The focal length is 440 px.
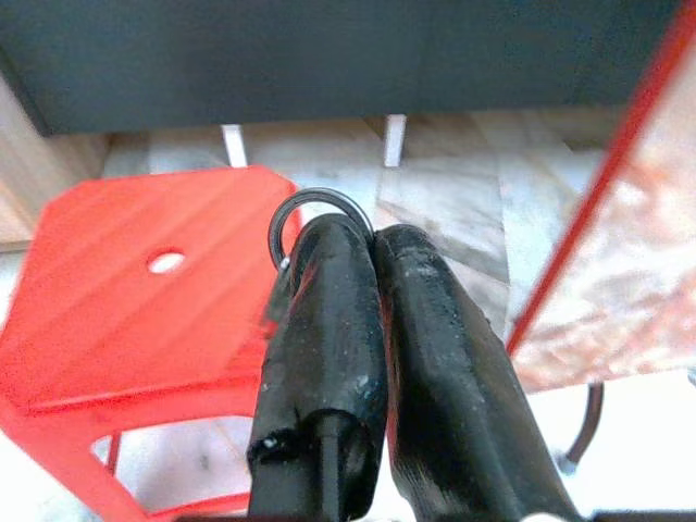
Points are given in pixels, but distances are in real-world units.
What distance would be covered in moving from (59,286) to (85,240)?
5.3 cm

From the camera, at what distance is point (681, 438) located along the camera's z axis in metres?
0.727

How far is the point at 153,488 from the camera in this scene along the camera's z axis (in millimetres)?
652

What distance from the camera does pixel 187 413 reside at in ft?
1.119

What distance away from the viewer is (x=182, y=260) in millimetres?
392

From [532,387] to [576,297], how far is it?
18.4cm

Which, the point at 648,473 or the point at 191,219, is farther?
the point at 648,473

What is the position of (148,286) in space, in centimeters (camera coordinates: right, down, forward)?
(-16.7, 2.8, 37.2)

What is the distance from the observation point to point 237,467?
2.218 ft

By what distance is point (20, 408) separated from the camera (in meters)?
0.310

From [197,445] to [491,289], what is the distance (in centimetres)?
62.8

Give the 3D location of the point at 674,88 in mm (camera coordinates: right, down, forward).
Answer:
(181, -90, 236)

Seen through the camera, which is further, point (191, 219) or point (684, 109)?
point (191, 219)

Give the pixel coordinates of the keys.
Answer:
(319,212)

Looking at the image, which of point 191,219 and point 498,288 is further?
point 498,288

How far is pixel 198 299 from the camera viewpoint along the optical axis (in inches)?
14.39

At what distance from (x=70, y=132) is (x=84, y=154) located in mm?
154

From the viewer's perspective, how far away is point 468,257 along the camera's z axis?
37.87 inches
